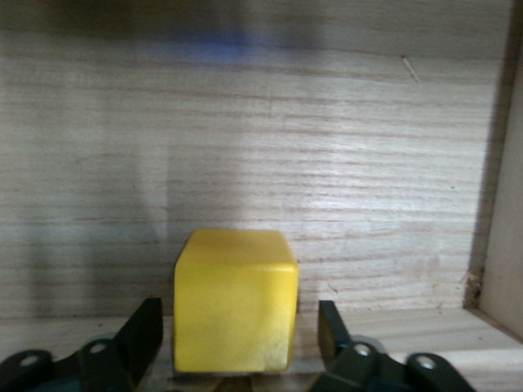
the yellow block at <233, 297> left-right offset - Left 0.2 cm
